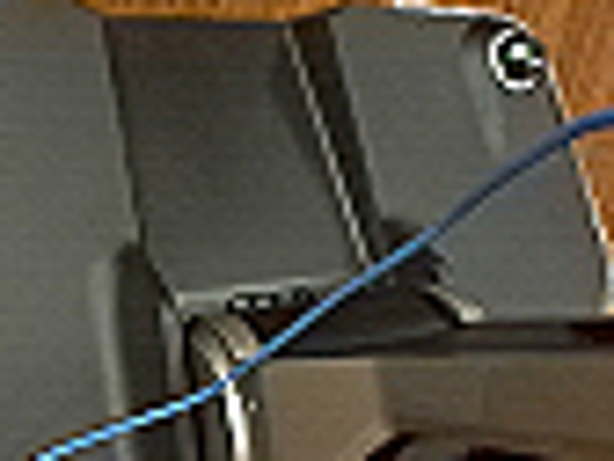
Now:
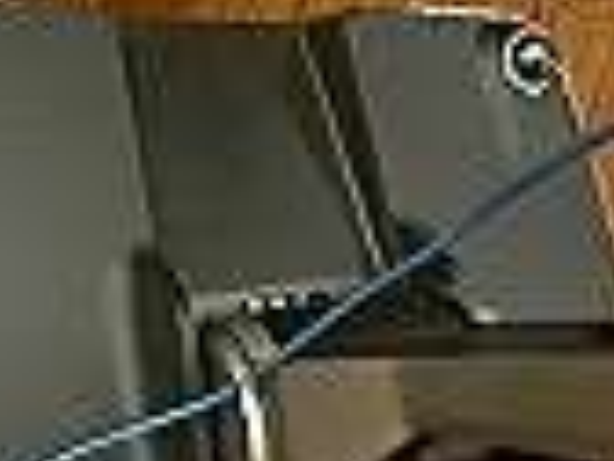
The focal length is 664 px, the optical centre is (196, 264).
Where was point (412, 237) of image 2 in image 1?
[398, 231]
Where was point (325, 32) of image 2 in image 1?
[310, 28]
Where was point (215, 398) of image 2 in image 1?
[196, 398]
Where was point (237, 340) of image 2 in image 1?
[222, 340]
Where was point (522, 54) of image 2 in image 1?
[508, 53]
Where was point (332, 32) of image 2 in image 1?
[318, 28]
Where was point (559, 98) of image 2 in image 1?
[544, 95]
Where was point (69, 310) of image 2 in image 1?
[53, 307]
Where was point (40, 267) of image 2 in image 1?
[23, 263]
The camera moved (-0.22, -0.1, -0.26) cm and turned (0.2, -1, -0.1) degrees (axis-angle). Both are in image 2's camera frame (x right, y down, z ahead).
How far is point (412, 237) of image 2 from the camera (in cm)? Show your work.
In image 1: (398, 231)
Lens distortion: small
Corrected for the turn = (398, 231) rotated by (-0.2, 1, 0.1) degrees = (411, 234)
Parallax in y = 234 - 237 = -3 px, too small to triangulate
Depth ~ 51.2 cm
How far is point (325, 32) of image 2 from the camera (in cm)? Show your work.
In image 1: (310, 28)
Lens distortion: small
Corrected for the turn = (310, 28) rotated by (-0.2, 1, 0.1) degrees = (322, 30)
Parallax in x = 322 - 325 = -3 px, too small to triangulate
Depth ~ 54.1 cm
